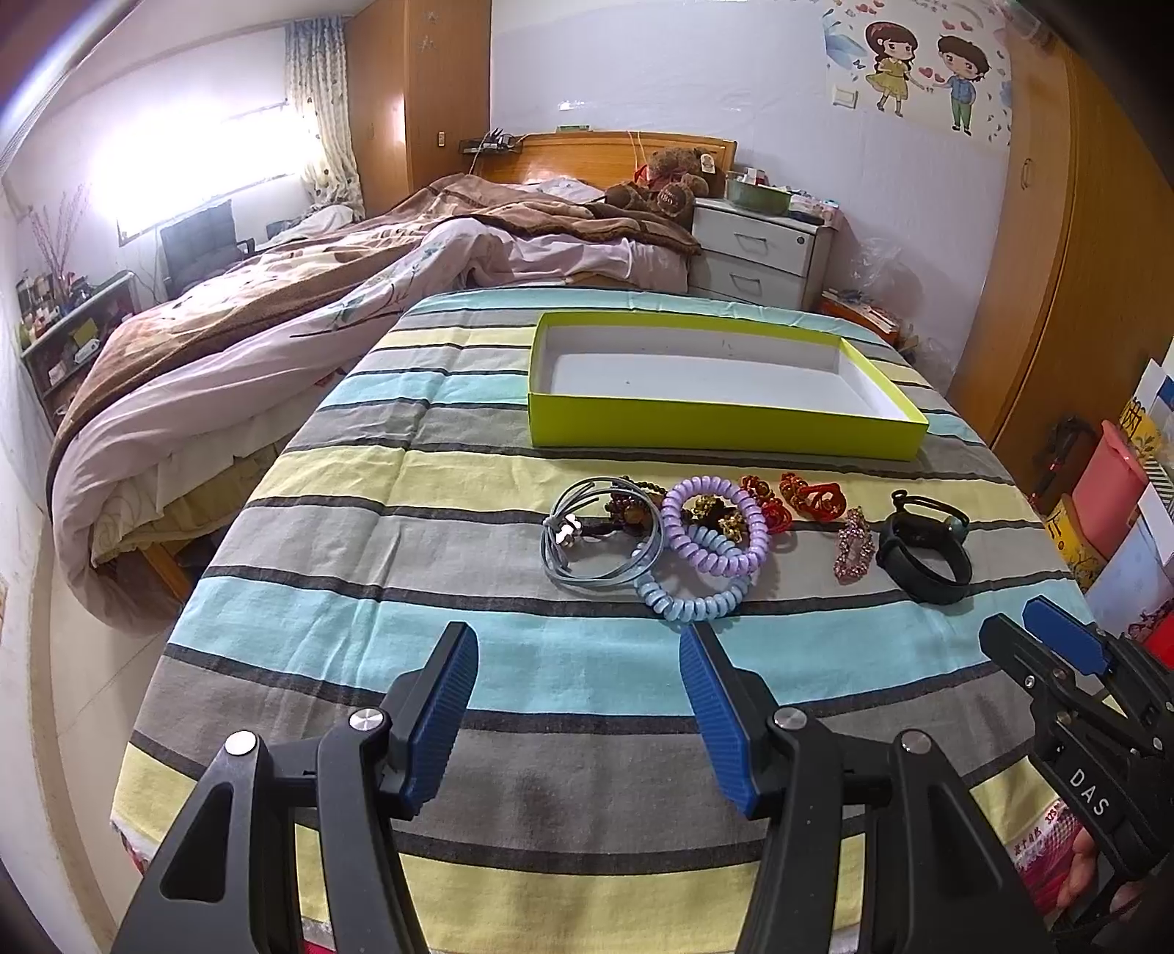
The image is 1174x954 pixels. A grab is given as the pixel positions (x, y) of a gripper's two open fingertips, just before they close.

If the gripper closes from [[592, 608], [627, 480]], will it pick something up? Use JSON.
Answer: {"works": true}

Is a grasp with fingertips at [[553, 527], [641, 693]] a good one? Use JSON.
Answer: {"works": false, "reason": "finger_hits_object"}

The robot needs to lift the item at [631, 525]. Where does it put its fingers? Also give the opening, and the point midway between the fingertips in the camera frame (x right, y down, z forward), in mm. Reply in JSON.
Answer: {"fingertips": [[666, 481], [784, 605]], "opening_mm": 89, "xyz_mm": [65, 11, 204]}

